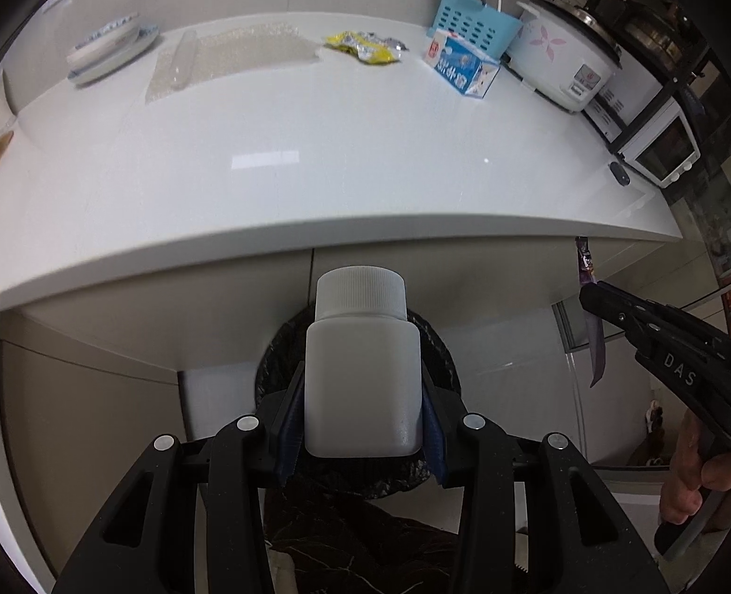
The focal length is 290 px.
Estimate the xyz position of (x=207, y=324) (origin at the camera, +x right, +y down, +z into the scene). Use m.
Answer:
(-0.243, 0.041, 0.397)

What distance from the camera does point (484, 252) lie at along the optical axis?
0.360 m

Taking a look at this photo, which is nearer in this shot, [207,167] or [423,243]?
[207,167]

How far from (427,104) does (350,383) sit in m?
0.319

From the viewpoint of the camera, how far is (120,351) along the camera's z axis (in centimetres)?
42.5

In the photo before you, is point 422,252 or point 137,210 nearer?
point 137,210

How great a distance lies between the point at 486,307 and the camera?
2.525ft

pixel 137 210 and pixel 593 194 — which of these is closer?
pixel 137 210

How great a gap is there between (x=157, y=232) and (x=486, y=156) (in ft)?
1.002

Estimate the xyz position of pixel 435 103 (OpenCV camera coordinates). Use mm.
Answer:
(83, -227, 278)

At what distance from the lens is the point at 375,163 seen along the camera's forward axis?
0.713 ft

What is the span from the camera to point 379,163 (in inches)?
8.59

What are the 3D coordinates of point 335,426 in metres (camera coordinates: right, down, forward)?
(-0.009, 0.041, 0.084)

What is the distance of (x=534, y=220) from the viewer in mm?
252

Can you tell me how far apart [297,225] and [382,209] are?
0.203 ft

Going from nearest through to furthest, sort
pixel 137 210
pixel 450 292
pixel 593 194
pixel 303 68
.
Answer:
pixel 137 210 < pixel 303 68 < pixel 593 194 < pixel 450 292

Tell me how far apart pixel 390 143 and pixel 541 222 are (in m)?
0.176

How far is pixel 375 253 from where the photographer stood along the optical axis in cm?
30.3

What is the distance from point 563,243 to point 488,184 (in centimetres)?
25.0

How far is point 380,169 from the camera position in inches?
8.50

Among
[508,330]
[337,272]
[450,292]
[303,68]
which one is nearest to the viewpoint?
[337,272]

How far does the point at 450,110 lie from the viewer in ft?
0.913

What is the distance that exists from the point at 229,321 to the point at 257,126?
0.297 metres
